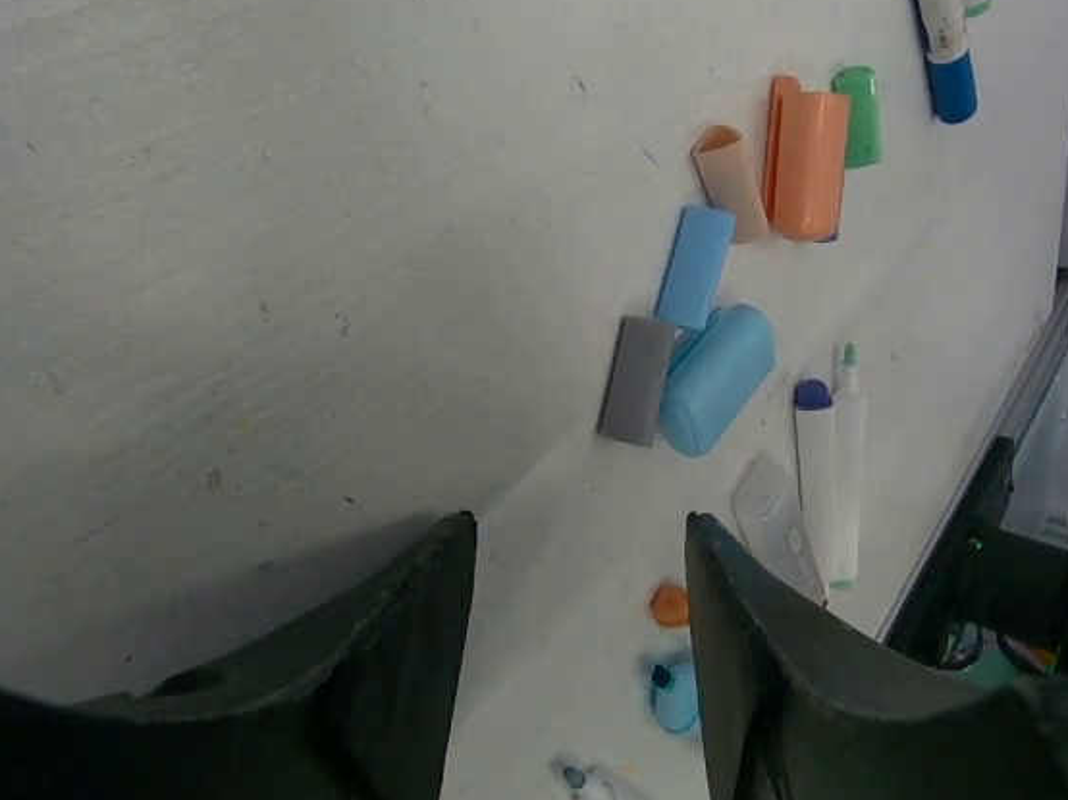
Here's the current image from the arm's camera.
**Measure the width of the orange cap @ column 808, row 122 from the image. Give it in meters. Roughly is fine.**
About 0.02 meters

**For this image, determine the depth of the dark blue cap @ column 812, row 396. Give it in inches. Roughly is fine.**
About 10 inches

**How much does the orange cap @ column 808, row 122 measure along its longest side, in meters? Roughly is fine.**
About 0.04 meters

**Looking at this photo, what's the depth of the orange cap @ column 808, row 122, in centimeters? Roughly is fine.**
About 20 centimeters

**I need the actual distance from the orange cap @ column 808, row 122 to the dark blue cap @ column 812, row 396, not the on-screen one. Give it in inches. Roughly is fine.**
About 4 inches

